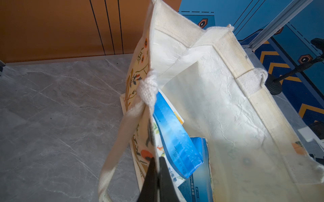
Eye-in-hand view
The point at (x=286, y=174) is how far from the point at (x=265, y=94)? Measure in centimetres.
=> 12.1 cm.
What is the distance between the point at (x=82, y=75) and the point at (x=129, y=15), measured point to point? Measure in centimetres.
=> 24.8 cm.
Distance of the point at (x=256, y=155) from the lens? Measure in centimetres.
=> 20.9 cm.
What depth does the camera see the point at (x=129, y=15) at? Measure in centimetres.
=> 36.1 cm.
